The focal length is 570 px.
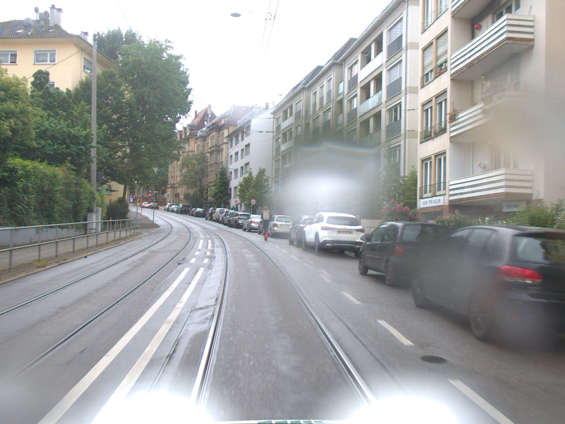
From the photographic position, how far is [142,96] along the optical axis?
5954 cm

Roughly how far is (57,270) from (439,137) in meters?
19.2

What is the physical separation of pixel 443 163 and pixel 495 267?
20.5m

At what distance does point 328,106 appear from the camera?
188 ft

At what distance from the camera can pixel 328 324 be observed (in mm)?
7792

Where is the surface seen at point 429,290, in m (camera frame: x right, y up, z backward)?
(2.53, -1.29, -9.88)

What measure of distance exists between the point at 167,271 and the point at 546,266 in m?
9.46

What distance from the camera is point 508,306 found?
7.06m

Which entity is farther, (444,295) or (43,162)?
(43,162)

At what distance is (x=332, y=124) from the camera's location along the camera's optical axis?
181 feet

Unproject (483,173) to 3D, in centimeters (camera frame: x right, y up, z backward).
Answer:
(802, 147, -2290)

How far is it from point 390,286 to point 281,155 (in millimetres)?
64627

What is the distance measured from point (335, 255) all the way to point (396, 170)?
1689 centimetres

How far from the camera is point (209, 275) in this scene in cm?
1331

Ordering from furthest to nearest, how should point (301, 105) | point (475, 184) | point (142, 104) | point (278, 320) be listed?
point (301, 105) → point (142, 104) → point (475, 184) → point (278, 320)

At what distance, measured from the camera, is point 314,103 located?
6246 cm

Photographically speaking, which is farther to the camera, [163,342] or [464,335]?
[464,335]

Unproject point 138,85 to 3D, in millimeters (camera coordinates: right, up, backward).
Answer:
(-14979, 12511, -58882)

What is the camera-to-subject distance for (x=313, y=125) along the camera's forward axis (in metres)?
63.1

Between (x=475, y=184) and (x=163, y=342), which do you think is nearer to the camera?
(x=163, y=342)

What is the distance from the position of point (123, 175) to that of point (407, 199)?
29.9m

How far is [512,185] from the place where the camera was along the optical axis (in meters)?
21.1

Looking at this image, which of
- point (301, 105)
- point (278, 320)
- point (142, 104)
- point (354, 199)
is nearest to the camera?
point (278, 320)
